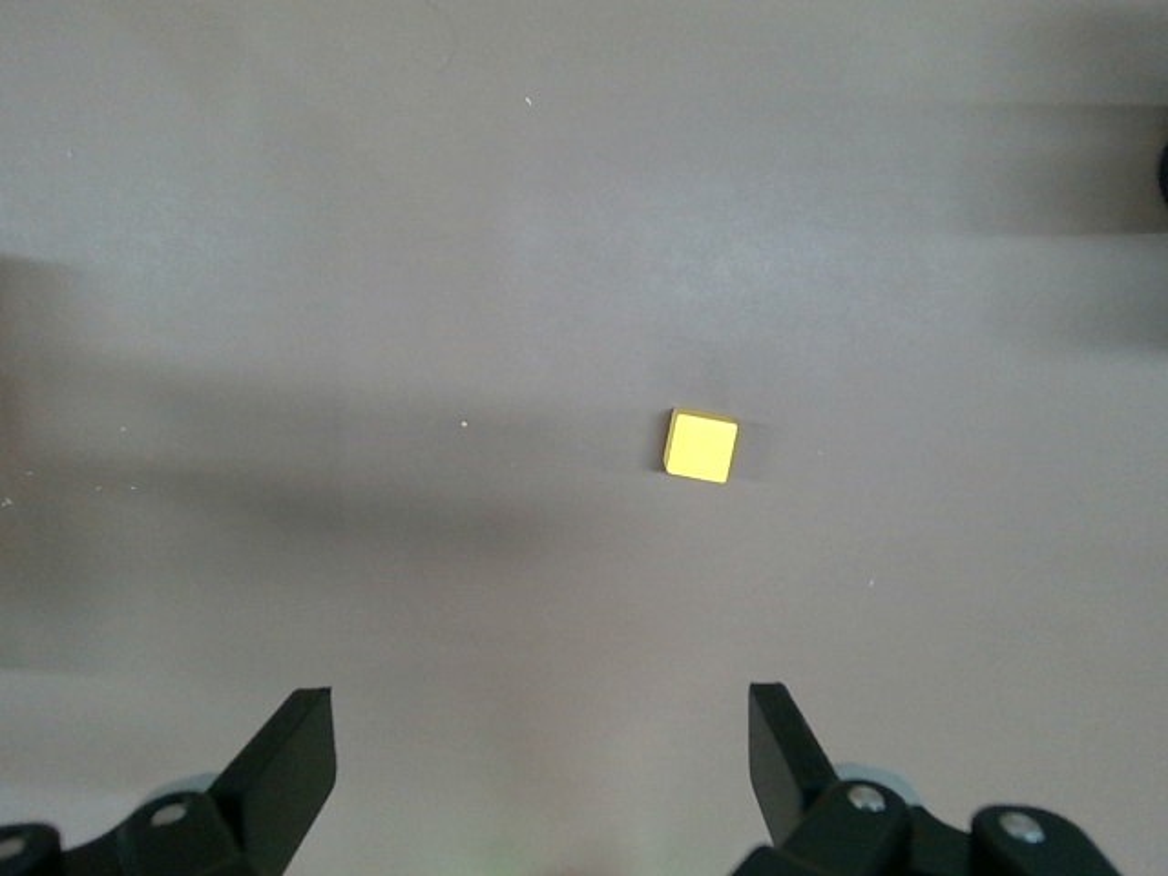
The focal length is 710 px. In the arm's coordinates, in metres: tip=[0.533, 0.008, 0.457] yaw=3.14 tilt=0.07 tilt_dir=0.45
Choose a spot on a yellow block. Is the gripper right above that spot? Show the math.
Yellow block: pixel (703, 448)
Going straight down, the gripper lands at: (604, 431)
Offset right in the image ≈ 0.082 m
Offset up in the image ≈ -0.008 m
Image right, in the arm's axes = (cos(yaw), sin(yaw)) = (cos(3.14), sin(3.14)) = (-1.000, 0.002)
Image up, in the arm's axes = (-sin(yaw), cos(yaw)) = (-0.002, -1.000)
Move = offset right × image right + offset up × image up = 0.082 × (-1.000, 0.002) + (-0.008) × (-0.002, -1.000) = (-0.082, 0.008) m
New position = tip + move = (0.533, 0.008) + (-0.082, 0.008) = (0.451, 0.016) m
Length of the move = √((-0.082)² + 0.008²) = 0.082 m
Lined up (within 0.02 m)? 0.082 ≥ 0.02, so no
